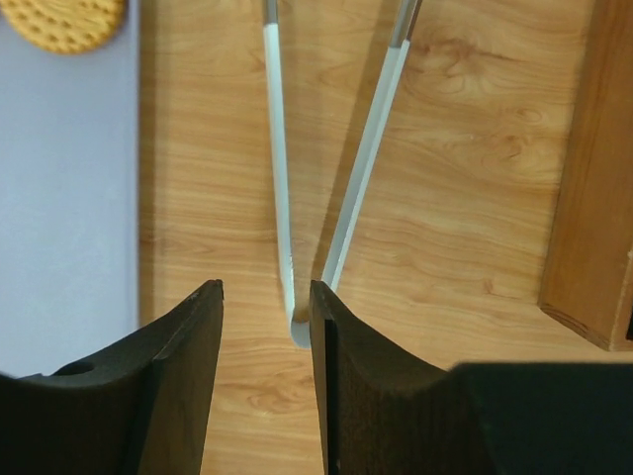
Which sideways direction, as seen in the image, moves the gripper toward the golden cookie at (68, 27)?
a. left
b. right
a.

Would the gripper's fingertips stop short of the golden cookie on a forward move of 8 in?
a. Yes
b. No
b.

